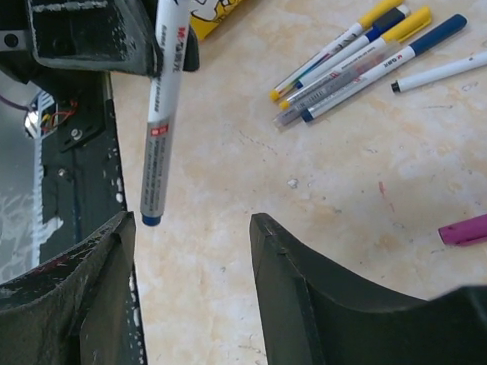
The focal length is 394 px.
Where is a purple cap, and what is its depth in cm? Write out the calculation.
Pixel: (477, 225)
Opposite edges: (475, 217), (482, 241)
Span in the image = sqrt((482 - 475)^2 + (241 - 217)^2) = 25 px
Physical span: about 1.5 cm
Depth = focal length * physical span / span in the image = 394 * 1.5 / 25 = 23.6 cm
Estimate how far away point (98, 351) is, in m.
0.094
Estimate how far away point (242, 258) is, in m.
0.315
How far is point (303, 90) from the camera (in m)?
0.341
